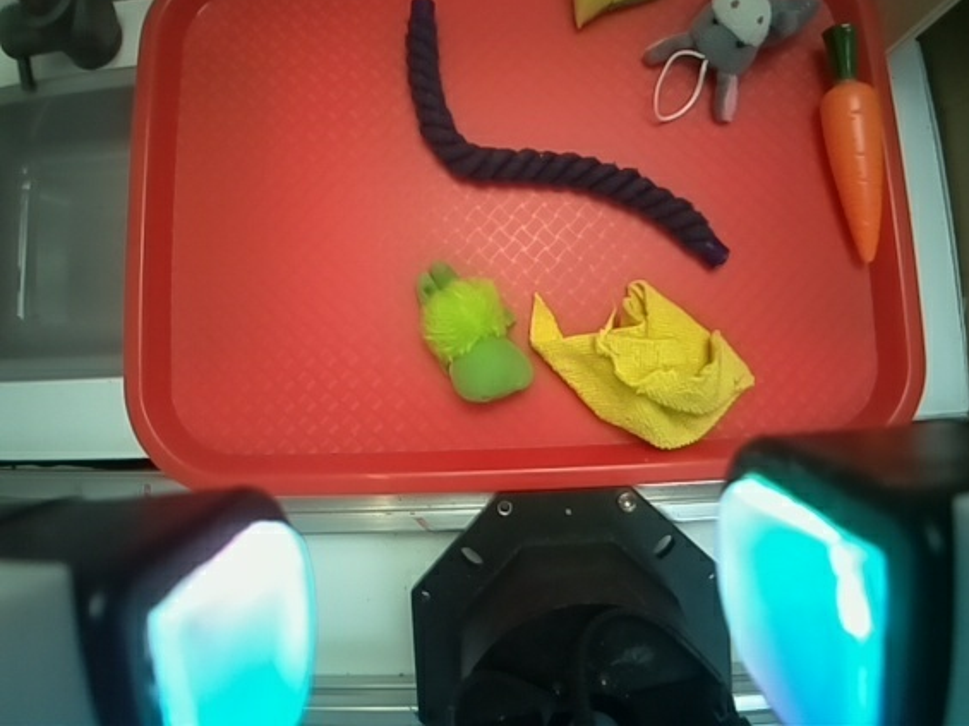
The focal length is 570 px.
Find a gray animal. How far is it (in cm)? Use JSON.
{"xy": [738, 31], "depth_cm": 28.5}
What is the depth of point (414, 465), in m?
0.28
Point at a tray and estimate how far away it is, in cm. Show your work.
Location: (294, 244)
Endpoints: (129, 219), (904, 194)
Span in the image = √((904 - 129)² + (219 - 194)²) = 775 px
Actual span ≈ 41.2 cm
Depth = focal length × actual span / span in the image = 570 × 41.2 / 775 = 30.3 cm
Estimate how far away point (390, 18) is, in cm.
31.6
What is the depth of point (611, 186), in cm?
29.8
